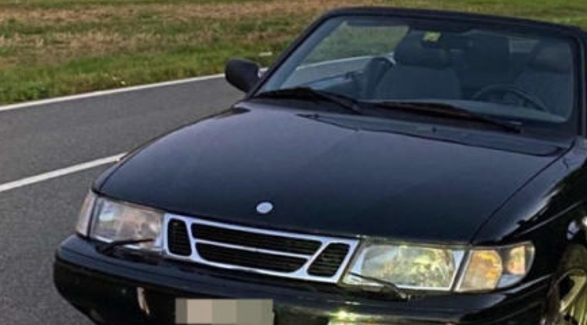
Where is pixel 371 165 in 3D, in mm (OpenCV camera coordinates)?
(271, 12, 3699)

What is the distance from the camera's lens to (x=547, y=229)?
140 inches

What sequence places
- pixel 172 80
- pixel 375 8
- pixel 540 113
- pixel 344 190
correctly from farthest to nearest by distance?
pixel 172 80 → pixel 375 8 → pixel 540 113 → pixel 344 190

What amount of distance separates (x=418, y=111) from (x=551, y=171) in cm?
76

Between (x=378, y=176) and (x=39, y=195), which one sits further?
(x=39, y=195)

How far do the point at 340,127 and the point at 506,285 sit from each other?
42.6 inches

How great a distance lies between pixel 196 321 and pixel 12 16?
66.6 feet

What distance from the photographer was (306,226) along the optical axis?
3332 millimetres

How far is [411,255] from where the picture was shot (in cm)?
330

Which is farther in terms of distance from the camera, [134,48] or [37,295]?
[134,48]

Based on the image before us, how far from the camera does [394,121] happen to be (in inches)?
168

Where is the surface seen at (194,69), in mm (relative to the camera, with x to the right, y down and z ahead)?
(-1352, -1278, 14832)

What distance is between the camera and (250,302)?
332 cm

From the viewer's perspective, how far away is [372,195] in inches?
137

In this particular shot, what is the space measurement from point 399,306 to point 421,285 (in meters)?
0.10

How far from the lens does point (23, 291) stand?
498 centimetres

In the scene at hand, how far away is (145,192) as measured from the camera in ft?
12.1

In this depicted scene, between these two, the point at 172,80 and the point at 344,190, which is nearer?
the point at 344,190

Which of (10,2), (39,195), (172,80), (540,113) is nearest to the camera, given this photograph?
(540,113)

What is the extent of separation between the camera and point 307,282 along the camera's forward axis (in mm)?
3316

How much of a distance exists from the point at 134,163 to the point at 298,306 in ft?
3.40

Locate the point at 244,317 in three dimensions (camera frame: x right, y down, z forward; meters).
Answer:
(-0.15, 0.47, 3.33)

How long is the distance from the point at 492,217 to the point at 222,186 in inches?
35.7
